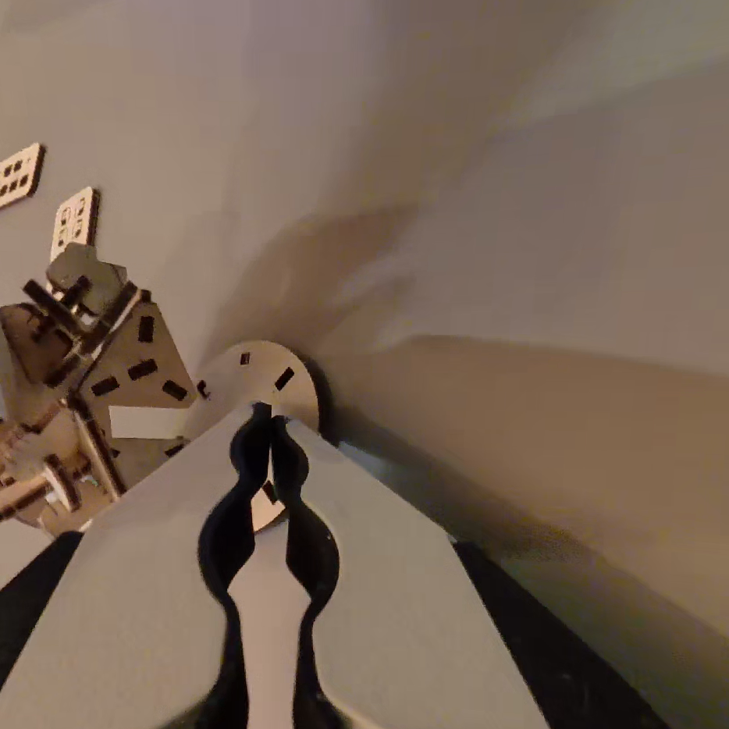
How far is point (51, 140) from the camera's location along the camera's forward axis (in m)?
0.285

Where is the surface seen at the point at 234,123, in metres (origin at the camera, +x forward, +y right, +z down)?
(0.214, -0.044, -0.073)

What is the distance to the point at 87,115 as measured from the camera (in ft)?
0.896

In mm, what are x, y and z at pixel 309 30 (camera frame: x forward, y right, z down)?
(208, -19, -94)

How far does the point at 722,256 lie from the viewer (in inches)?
4.85

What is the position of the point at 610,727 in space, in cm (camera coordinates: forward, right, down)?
(6.7, 2.7, 4.0)

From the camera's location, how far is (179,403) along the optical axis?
0.156 meters

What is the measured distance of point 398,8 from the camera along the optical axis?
189mm

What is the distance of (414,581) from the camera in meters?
0.086

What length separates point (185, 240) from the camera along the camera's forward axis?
0.685ft

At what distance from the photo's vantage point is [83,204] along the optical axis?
246 millimetres

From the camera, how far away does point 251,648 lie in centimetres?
14.1
